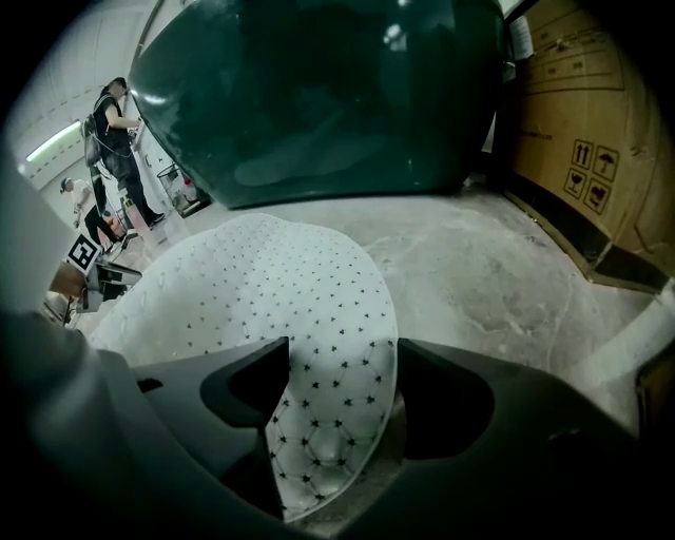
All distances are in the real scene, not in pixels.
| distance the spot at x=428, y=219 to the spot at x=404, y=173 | 12.3 centimeters |
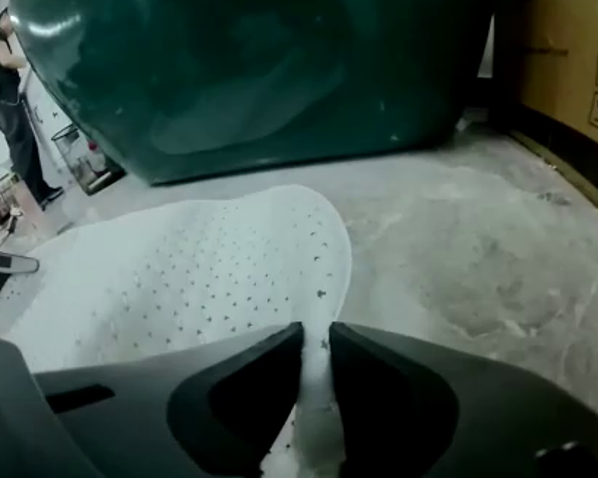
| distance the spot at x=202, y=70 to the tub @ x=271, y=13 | 13.2 centimeters |
